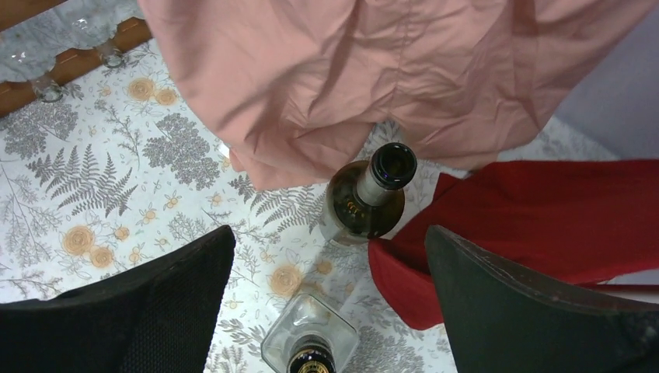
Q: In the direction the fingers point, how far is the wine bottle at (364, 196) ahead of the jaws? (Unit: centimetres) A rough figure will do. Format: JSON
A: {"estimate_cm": 8}
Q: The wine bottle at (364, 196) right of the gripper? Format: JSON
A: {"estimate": true}
